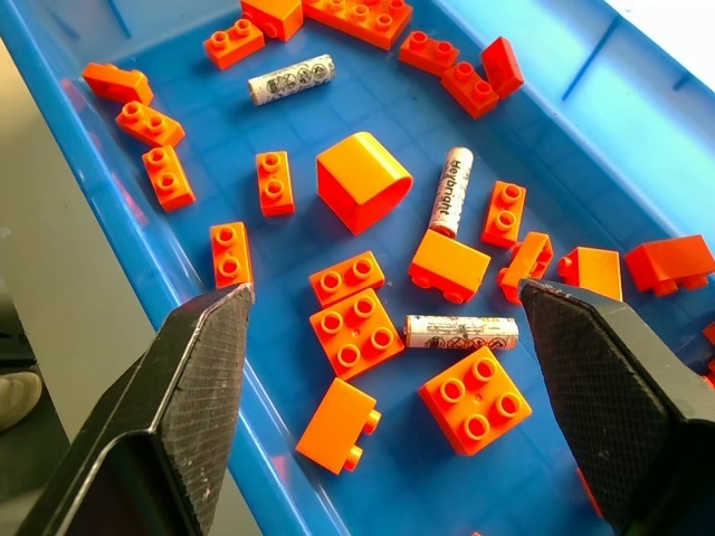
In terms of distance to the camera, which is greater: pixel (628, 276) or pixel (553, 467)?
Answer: pixel (628, 276)
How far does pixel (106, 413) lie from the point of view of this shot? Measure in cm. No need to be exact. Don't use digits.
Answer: six centimetres
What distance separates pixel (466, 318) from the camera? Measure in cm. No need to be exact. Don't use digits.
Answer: eighteen centimetres
